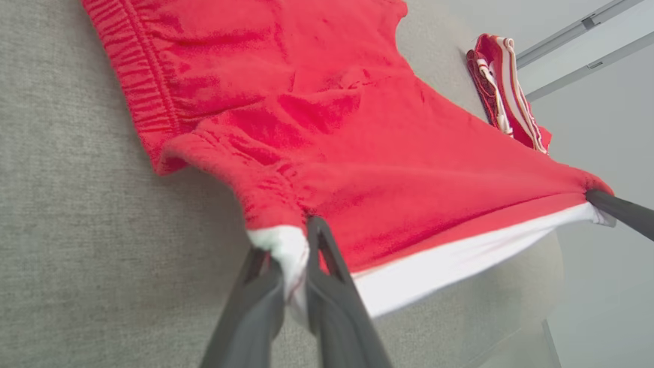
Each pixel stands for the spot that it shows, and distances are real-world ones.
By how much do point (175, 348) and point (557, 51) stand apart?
1.382 metres

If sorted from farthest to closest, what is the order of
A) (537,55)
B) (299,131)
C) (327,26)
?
(537,55)
(327,26)
(299,131)

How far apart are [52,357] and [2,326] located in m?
0.019

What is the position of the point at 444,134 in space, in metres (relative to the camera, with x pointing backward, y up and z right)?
(-0.294, 0.038, 0.091)

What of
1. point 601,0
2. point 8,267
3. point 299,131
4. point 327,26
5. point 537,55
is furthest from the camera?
point 537,55

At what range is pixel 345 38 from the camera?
272 millimetres

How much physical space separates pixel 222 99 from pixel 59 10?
0.254 ft

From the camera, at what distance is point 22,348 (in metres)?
0.113

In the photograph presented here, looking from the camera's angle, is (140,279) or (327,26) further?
(327,26)

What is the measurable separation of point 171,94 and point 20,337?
0.104 metres

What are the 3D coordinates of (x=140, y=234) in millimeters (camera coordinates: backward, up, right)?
(-146, -21, -76)

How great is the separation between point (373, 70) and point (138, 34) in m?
0.172

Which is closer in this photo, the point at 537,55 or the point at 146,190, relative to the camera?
the point at 146,190

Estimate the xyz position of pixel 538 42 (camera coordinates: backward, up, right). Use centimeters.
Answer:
(-118.2, 43.7, 65.3)

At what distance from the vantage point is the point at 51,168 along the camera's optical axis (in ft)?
0.430

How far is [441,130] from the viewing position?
0.970ft

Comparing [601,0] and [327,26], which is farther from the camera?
[601,0]

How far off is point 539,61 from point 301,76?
49.56 inches

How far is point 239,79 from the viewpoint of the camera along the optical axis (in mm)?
166

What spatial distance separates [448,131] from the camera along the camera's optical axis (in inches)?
11.80

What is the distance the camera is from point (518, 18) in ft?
3.521

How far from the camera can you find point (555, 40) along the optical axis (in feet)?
3.780

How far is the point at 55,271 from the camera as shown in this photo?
0.124 metres
